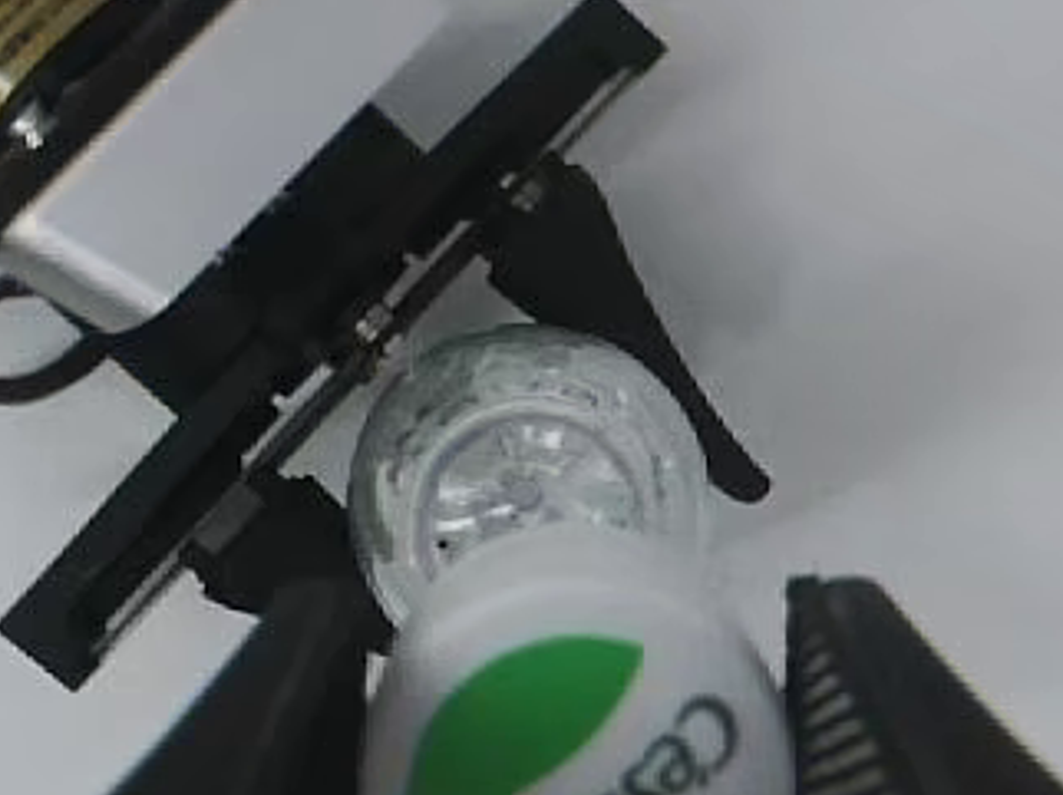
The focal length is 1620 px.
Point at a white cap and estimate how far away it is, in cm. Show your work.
Pixel: (576, 790)
Edge pixels: (364, 768), (790, 768)
Size in pixels = 790 − 364 = 426 px
Actual size ≈ 2.9 cm
Distance = focal length × actual size ÷ size in pixels = 1620 × 2.9 ÷ 426 = 11.0 cm
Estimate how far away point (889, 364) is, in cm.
36.3
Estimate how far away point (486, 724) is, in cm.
10.7
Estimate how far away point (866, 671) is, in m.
0.100
